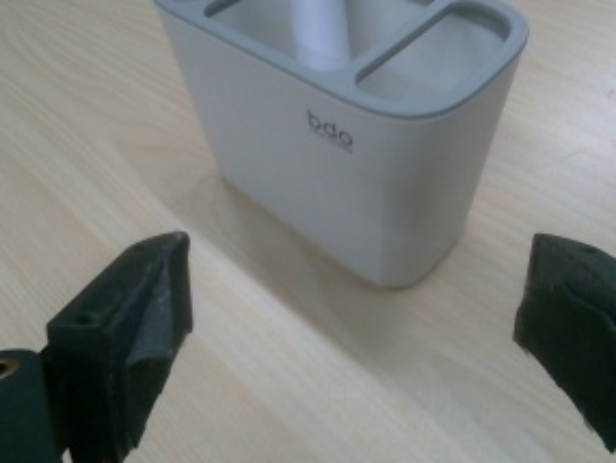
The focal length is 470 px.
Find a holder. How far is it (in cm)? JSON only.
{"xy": [364, 130], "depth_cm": 15.1}
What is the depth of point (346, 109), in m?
0.149
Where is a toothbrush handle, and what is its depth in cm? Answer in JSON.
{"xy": [320, 18], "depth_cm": 20.2}
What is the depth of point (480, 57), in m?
0.185
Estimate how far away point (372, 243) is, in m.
0.202
